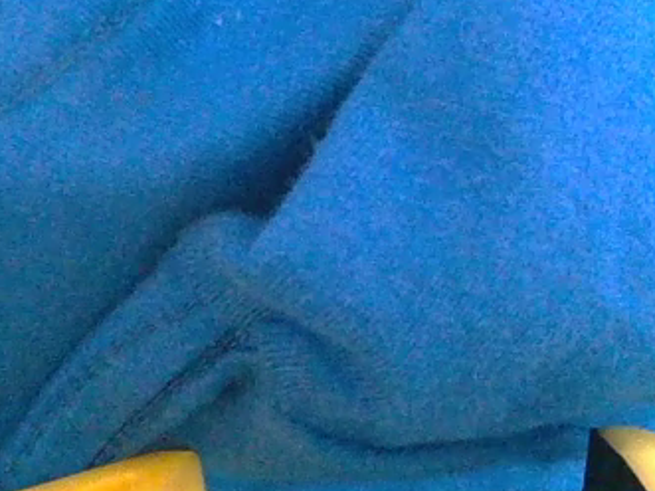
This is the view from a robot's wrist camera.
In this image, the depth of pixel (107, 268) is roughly 8 centimetres.
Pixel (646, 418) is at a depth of 9 centimetres.
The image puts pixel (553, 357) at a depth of 9 centimetres.
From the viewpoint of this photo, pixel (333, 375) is 9 centimetres away.
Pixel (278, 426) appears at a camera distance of 9 centimetres.
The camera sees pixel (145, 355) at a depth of 8 centimetres.
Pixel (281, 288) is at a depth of 8 centimetres.
